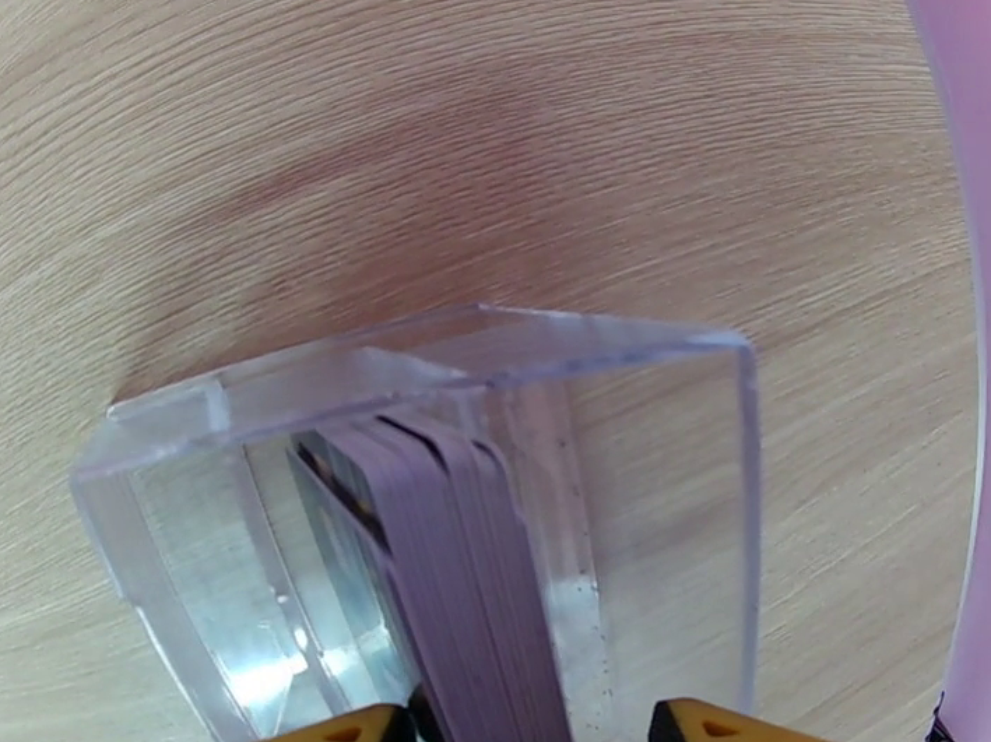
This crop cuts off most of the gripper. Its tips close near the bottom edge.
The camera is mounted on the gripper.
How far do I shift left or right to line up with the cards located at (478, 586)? 0.008 m left
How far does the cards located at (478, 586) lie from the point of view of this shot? 0.071 m
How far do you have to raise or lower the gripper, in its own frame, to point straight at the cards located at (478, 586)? 0.036 m up
